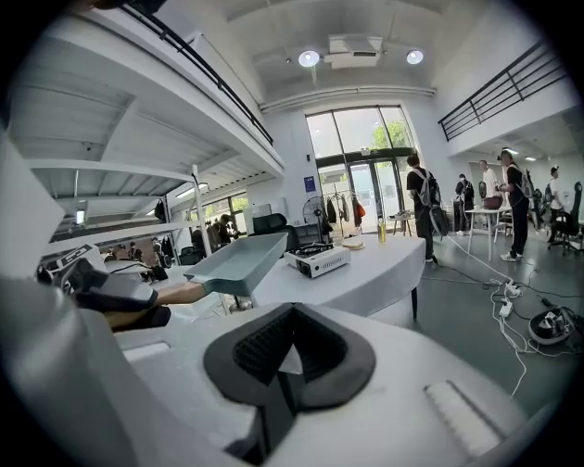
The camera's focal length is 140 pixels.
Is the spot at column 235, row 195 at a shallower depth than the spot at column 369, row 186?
no
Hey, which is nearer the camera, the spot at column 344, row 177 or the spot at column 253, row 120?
the spot at column 253, row 120
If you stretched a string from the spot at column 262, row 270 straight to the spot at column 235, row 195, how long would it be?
5.0 metres
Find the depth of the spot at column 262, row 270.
0.2 metres
